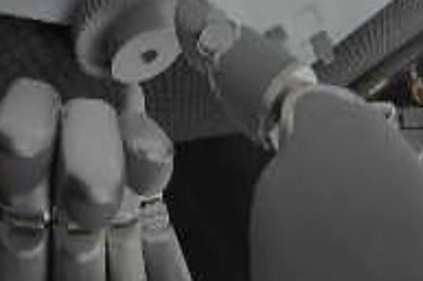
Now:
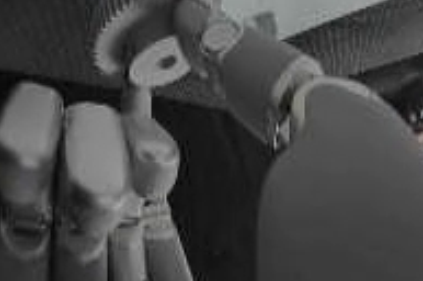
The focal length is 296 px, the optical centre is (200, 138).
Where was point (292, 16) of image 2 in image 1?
[341, 27]
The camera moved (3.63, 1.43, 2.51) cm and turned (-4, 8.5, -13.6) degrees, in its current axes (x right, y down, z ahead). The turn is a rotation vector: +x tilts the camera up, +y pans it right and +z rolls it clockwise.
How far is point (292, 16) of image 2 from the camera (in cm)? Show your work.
Same point in image 1: (341, 27)
Lens distortion: too large to triangulate
Estimated depth ≈ 28.0 cm
